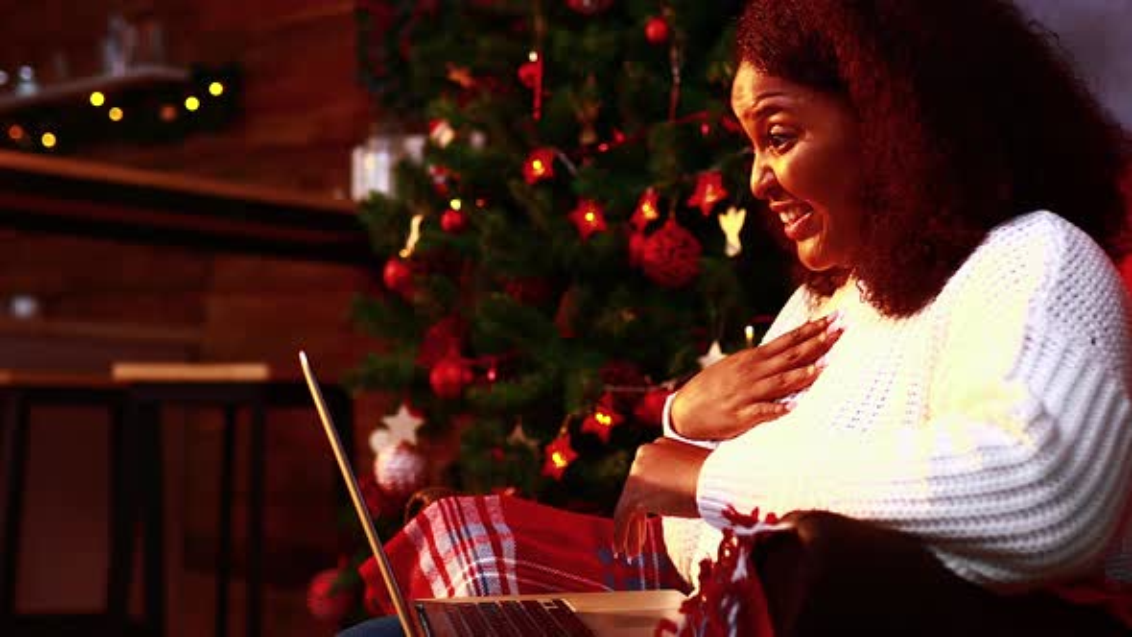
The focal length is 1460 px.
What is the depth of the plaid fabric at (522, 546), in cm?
140.1
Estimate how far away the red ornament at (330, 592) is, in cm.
283.6
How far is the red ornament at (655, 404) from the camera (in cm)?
214.1
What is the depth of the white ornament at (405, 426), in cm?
266.8
